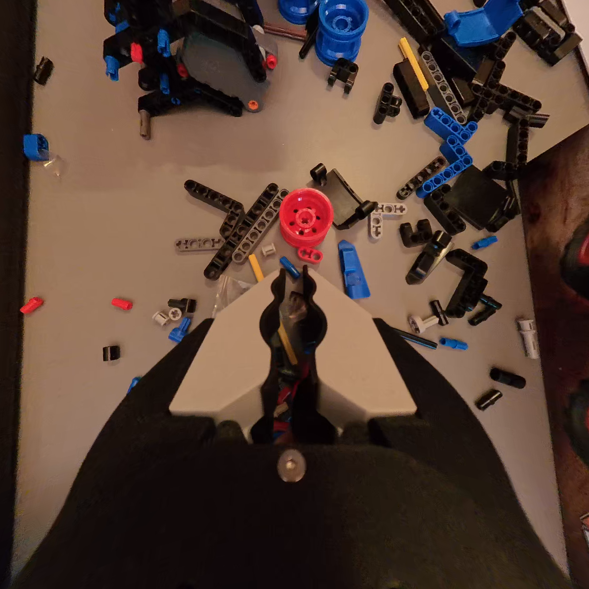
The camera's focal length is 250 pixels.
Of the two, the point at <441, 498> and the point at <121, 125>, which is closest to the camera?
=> the point at <441, 498>
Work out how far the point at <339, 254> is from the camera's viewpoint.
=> roughly 15.9 centimeters
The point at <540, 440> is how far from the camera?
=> roughly 15.2 centimeters
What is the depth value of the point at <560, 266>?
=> roughly 14.2 centimeters
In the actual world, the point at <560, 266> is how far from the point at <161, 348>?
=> roughly 23.8 centimeters
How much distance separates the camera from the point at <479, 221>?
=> roughly 16.0 centimeters
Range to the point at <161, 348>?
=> roughly 15.0 centimeters
